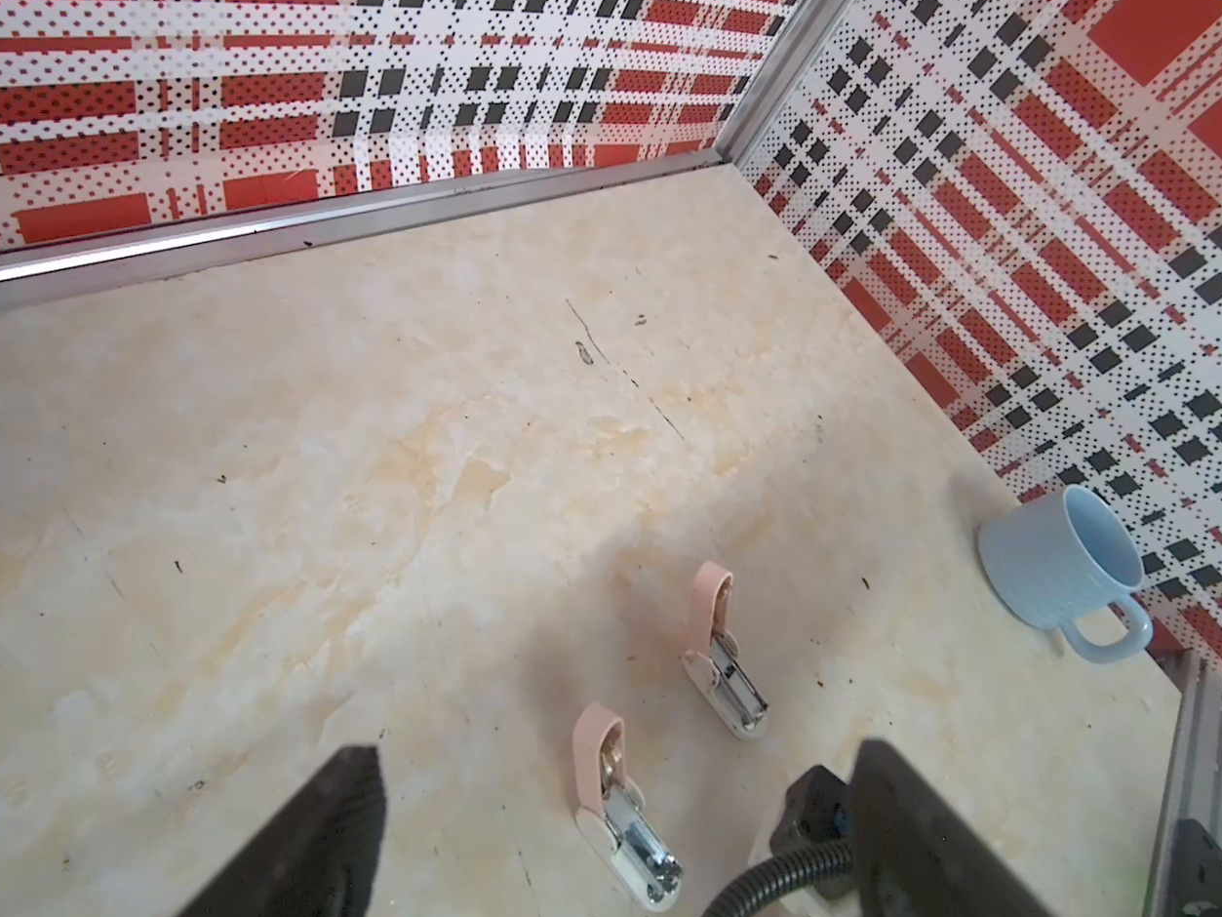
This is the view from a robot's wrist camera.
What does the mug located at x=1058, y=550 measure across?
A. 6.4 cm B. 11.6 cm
B
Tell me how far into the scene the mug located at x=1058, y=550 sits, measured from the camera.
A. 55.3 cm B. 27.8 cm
A
